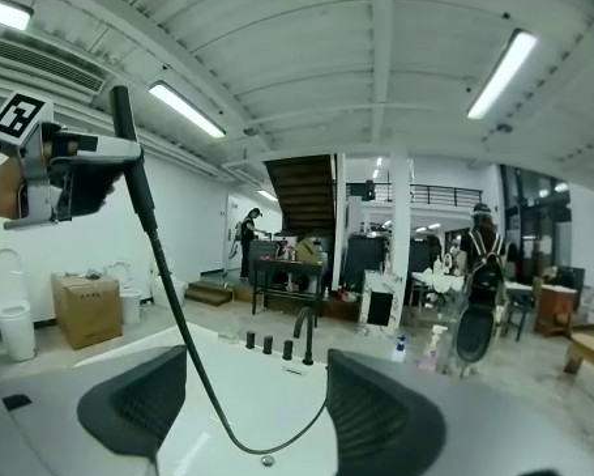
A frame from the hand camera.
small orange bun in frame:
no
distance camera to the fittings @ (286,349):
0.82 meters
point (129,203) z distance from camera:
2.21 meters
